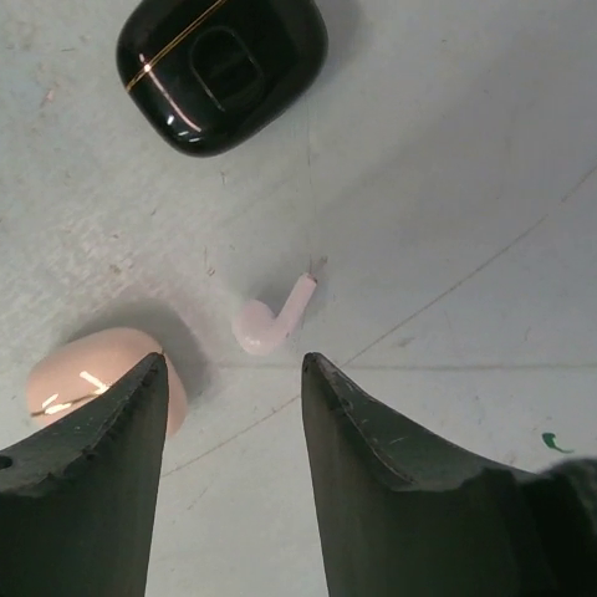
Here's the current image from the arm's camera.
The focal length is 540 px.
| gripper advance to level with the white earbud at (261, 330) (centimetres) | 2 |
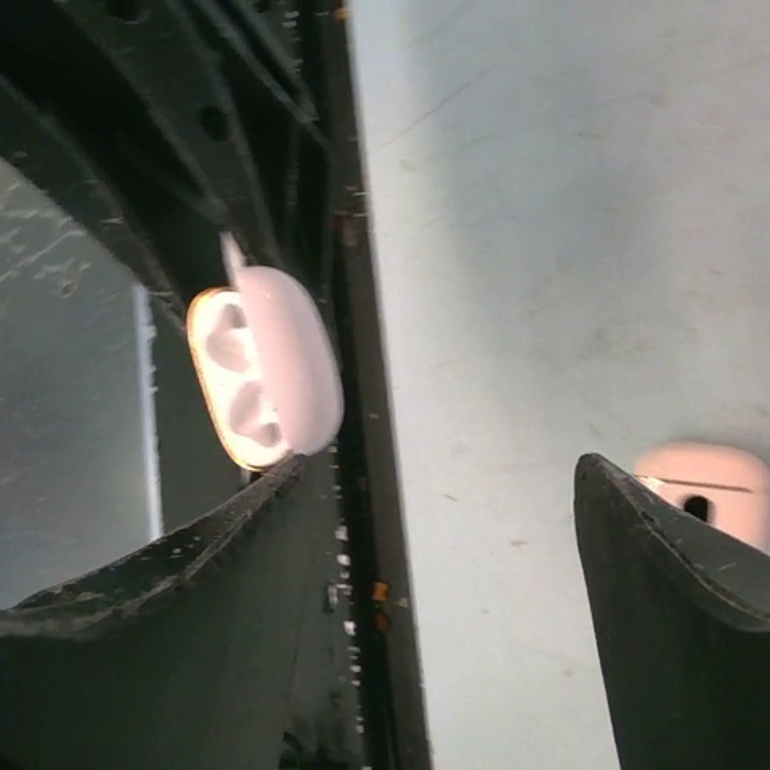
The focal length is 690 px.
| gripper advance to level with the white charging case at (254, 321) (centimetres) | 4 |
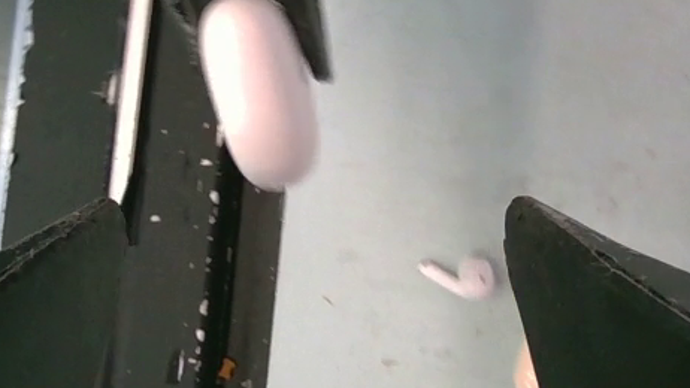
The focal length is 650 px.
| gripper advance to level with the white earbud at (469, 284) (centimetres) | 5 |
